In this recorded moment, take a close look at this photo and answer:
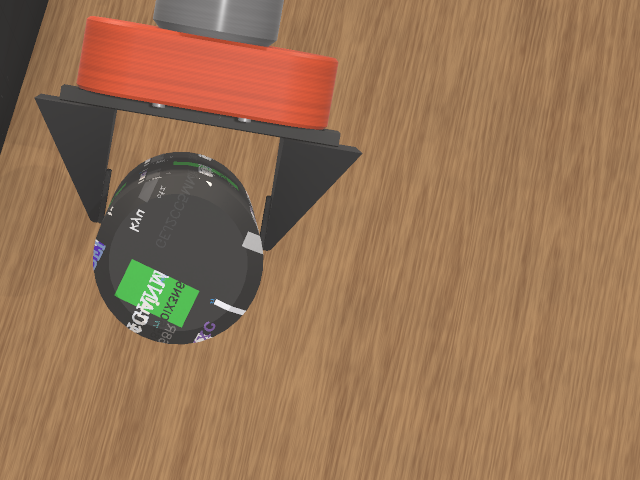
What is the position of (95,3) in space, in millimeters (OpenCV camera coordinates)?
(-233, -246, 2045)

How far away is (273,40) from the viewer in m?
0.775

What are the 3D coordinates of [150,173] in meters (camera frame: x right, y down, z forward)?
(-0.065, -0.026, 0.755)

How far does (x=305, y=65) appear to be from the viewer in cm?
76.5

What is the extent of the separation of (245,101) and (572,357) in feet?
3.609

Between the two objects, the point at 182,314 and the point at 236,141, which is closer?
the point at 182,314

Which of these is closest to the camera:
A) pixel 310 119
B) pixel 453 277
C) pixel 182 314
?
pixel 182 314

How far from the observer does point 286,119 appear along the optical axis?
0.766 metres

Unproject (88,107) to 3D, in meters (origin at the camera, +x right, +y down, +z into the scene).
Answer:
(-0.090, -0.052, 0.765)

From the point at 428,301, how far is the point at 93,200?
1097 millimetres

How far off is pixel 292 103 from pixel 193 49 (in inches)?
1.72

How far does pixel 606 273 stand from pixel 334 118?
1.033 ft

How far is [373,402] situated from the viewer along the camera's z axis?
182.0cm

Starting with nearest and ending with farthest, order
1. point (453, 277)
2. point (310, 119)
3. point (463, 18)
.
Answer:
1. point (310, 119)
2. point (453, 277)
3. point (463, 18)

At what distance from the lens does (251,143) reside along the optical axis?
1953 millimetres

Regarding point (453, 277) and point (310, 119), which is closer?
point (310, 119)

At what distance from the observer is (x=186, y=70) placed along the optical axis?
761mm

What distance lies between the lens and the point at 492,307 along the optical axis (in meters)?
1.850

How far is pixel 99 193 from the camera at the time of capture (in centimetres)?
78.0

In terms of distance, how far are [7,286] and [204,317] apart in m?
1.214

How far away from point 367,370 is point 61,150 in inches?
42.63

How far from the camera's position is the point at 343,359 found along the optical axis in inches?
72.49
